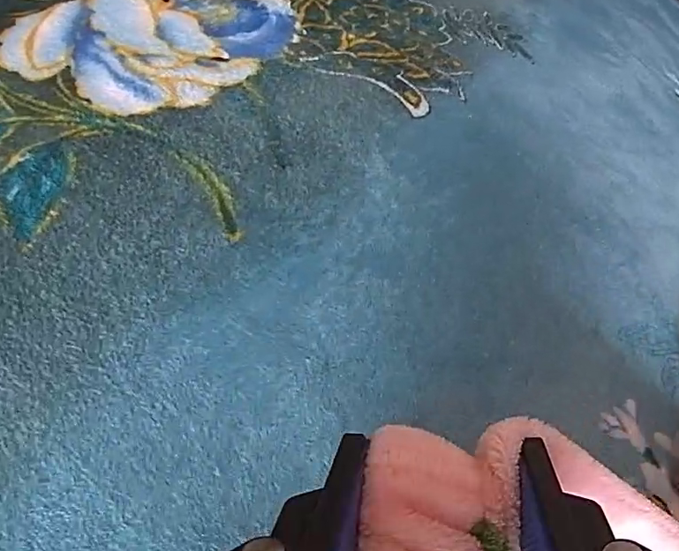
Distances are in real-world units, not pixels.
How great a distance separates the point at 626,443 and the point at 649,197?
0.229 m

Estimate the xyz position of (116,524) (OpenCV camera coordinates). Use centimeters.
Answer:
(-7.4, 7.6, 15.0)

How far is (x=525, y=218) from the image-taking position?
30.3 cm

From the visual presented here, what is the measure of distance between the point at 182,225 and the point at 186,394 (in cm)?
7.4

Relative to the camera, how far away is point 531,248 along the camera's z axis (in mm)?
290

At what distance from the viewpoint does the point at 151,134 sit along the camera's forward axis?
0.243 meters

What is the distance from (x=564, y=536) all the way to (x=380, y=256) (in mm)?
181

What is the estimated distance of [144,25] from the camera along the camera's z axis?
0.935 ft

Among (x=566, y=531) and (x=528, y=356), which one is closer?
(x=566, y=531)

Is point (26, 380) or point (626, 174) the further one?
point (626, 174)

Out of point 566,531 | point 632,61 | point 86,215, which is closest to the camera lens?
point 566,531

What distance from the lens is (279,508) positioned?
0.564ft

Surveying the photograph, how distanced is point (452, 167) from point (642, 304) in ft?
0.484

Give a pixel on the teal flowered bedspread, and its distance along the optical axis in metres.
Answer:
(116, 304), 0.192 metres

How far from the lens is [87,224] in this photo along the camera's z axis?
0.674ft

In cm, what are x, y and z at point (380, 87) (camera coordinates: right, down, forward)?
(2.2, -11.7, 32.3)

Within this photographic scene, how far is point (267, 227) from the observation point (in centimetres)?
23.6

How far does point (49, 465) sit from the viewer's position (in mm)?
151
